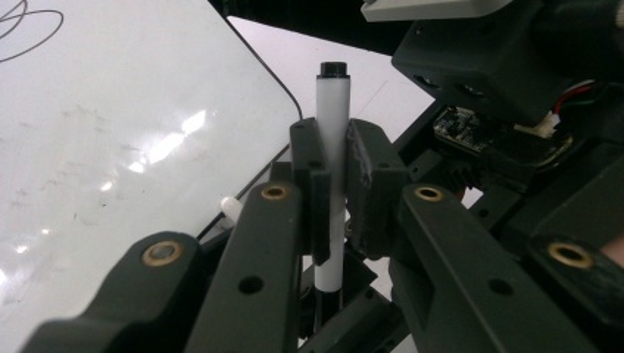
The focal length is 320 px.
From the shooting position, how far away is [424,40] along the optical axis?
0.356 ft

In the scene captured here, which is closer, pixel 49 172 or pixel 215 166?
pixel 49 172

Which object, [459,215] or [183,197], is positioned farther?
[183,197]

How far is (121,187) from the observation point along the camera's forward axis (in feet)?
0.607

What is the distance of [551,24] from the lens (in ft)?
0.266

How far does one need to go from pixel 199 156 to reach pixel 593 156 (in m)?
0.201

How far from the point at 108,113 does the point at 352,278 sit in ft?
0.562

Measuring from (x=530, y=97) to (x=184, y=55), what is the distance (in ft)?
0.707

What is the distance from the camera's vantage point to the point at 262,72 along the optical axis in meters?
0.264

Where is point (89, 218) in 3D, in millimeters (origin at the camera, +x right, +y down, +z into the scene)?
(-121, 23, 173)

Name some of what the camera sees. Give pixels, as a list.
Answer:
- white marker (331, 147)

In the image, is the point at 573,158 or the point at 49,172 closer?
the point at 573,158

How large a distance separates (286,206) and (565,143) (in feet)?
0.301

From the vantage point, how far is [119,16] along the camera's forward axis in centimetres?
20.7

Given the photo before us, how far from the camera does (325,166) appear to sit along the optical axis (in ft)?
0.278

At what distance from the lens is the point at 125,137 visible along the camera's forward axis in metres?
0.193

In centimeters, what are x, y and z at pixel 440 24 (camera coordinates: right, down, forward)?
(4.4, -5.1, 10.6)

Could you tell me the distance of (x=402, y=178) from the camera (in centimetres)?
8.2
